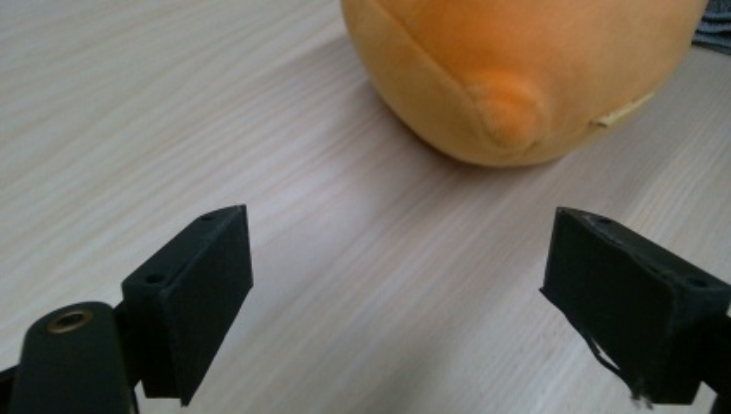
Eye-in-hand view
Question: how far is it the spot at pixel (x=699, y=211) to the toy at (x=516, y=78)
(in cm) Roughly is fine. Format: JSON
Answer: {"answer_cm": 13}

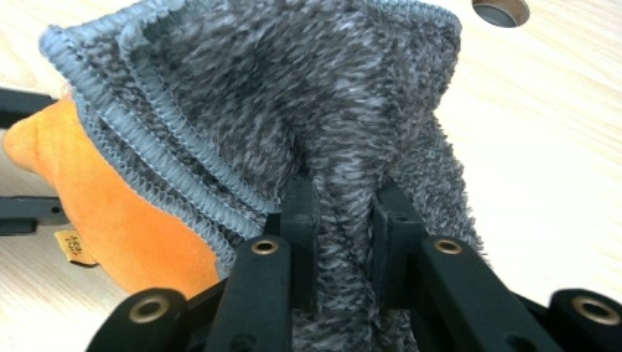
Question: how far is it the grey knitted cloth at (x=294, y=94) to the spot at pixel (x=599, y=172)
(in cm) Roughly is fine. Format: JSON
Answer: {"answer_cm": 24}

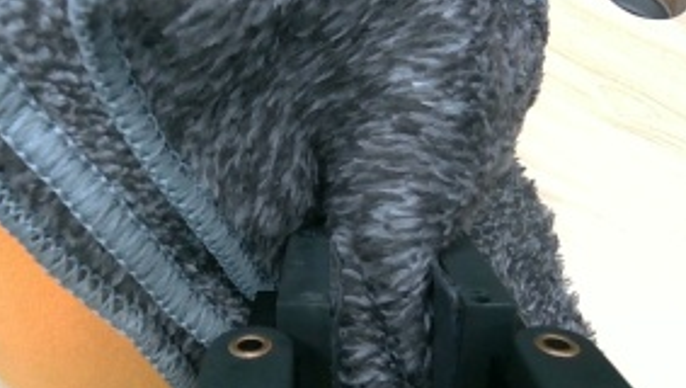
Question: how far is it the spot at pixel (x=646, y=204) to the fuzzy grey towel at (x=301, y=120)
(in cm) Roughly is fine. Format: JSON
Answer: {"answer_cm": 20}

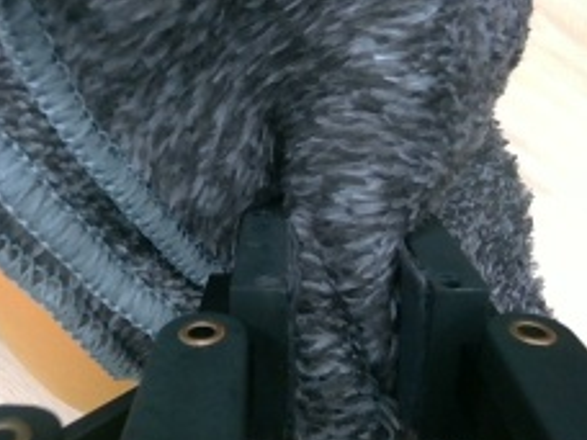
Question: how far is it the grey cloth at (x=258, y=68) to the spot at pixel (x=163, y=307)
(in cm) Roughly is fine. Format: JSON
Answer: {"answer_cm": 4}

